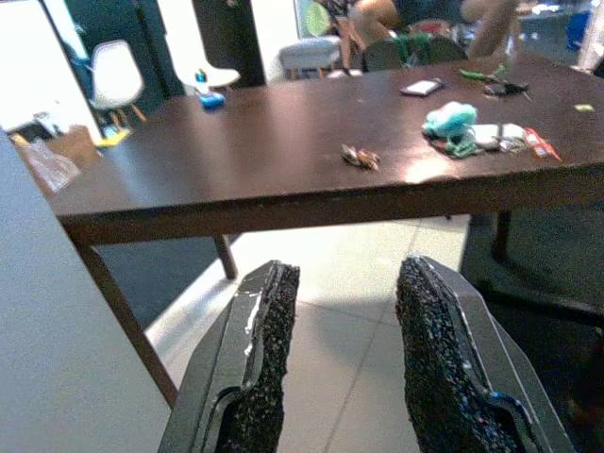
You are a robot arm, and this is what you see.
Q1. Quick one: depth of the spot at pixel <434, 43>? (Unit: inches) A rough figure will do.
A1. Somewhere near 54 in.

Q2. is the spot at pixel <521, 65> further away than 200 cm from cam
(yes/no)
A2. no

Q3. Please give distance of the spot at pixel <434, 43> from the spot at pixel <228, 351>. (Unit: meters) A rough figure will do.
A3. I'd say 1.54 m.

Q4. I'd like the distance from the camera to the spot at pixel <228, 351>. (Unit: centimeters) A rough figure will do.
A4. It's roughly 7 cm from the lens.

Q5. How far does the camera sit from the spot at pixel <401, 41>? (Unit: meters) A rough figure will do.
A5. Maybe 1.42 m.

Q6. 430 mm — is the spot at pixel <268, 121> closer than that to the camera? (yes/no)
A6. no

